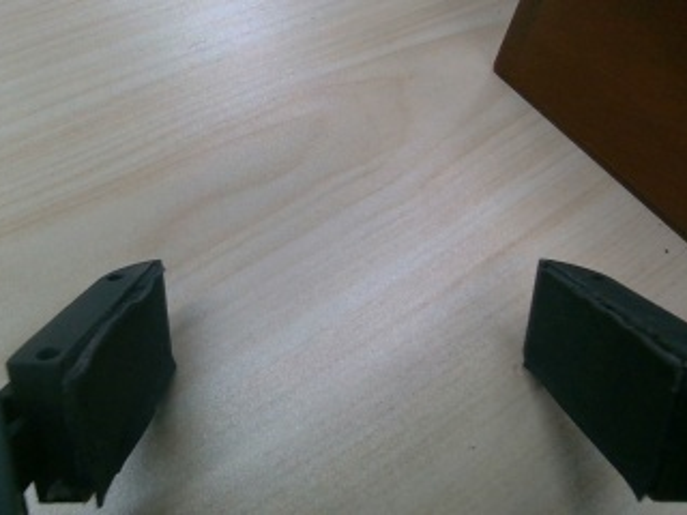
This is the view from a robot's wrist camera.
(1) Has the spot at pixel 265,333 got more than 0.06 metres of space between it and the camera? (yes/no)
Solution: Yes.
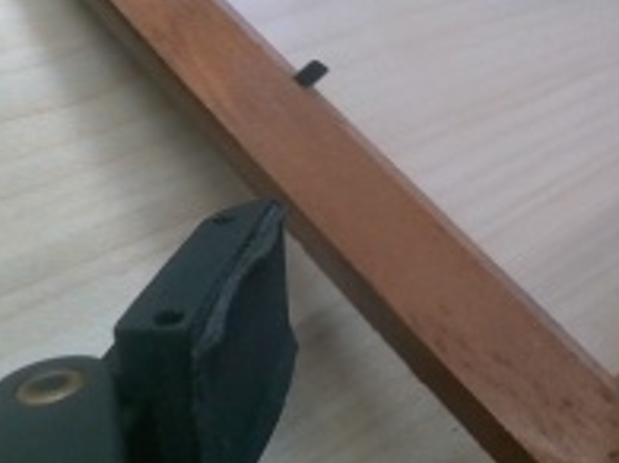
(2) Has the spot at pixel 376,11 got more than 0.3 metres of space between it and the camera? (yes/no)
Solution: No.
